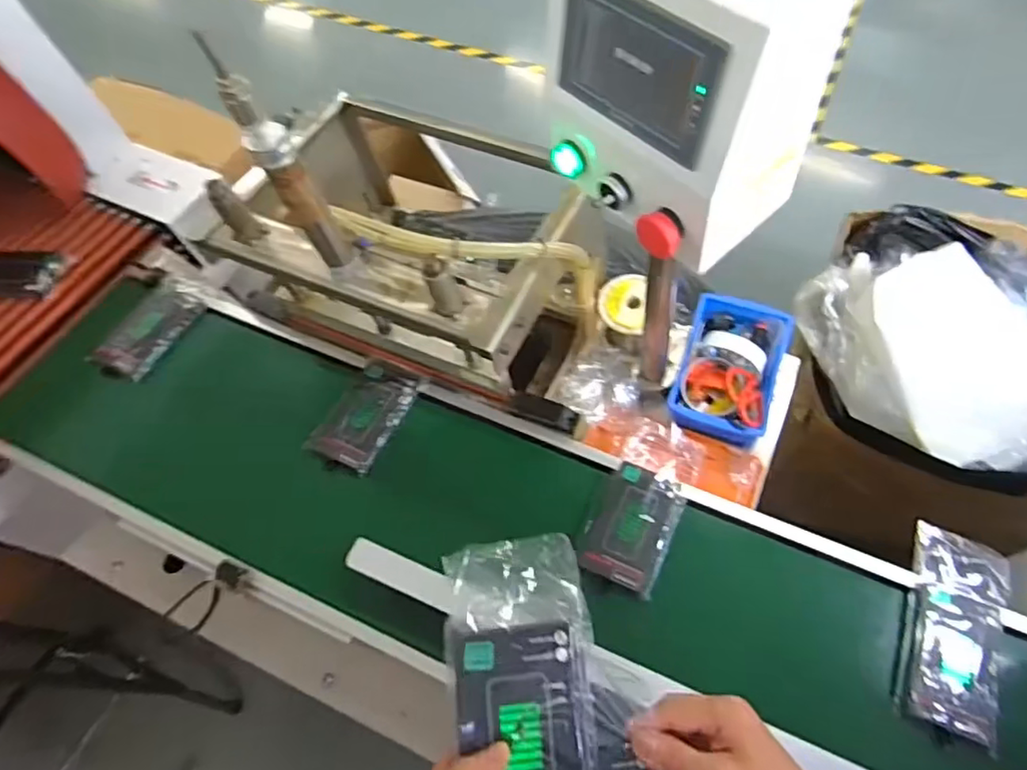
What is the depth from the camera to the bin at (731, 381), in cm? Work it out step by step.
Opposite edges: (752, 301), (707, 437)
Actual span across the view ≈ 20.4 cm
Span in pixels = √((752 − 707)² + (437 − 301)²) = 143 px
Focal length ≈ 610 px
Depth = focal length × actual span / span in pixels = 610 × 20.4 / 143 = 87.0 cm
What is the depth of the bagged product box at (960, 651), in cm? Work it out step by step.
Opposite edges: (963, 537), (945, 735)
Actual span across the view ≈ 21.4 cm
Span in pixels = √((963 − 945)² + (735 − 537)²) = 199 px
Depth = focal length × actual span / span in pixels = 610 × 21.4 / 199 = 65.6 cm
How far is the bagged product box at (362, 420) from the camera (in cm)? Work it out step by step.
Opposite edges: (396, 369), (331, 466)
Actual span across the view ≈ 15.1 cm
Span in pixels = √((396 − 331)² + (466 − 369)²) = 117 px
Depth = focal length × actual span / span in pixels = 610 × 15.1 / 117 = 78.7 cm
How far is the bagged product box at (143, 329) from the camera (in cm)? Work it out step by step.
Opposite edges: (191, 287), (107, 376)
Actual span across the view ≈ 17.6 cm
Span in pixels = √((191 − 107)² + (376 − 287)²) = 122 px
Depth = focal length × actual span / span in pixels = 610 × 17.6 / 122 = 88.0 cm
